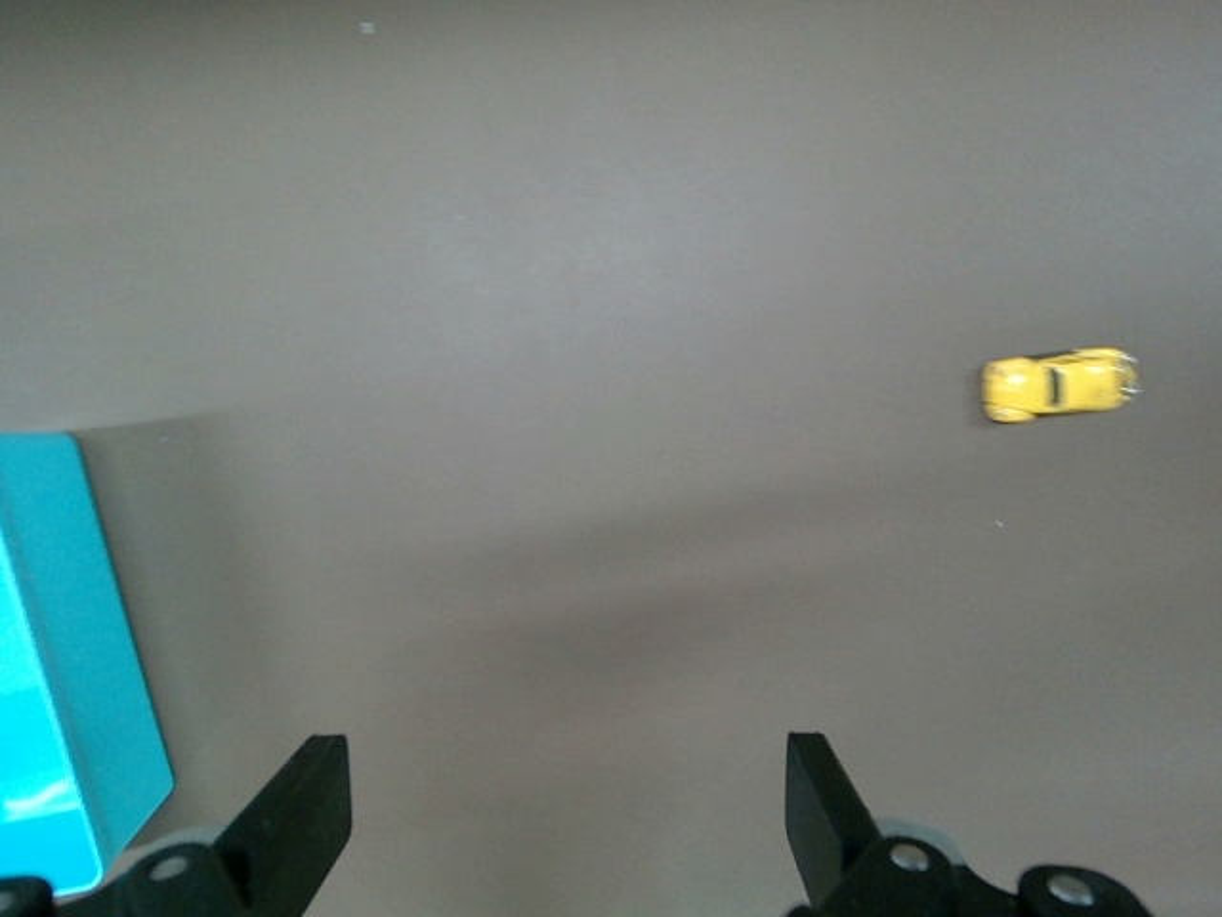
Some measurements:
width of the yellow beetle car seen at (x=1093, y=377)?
Around 4.4 centimeters, I'd say.

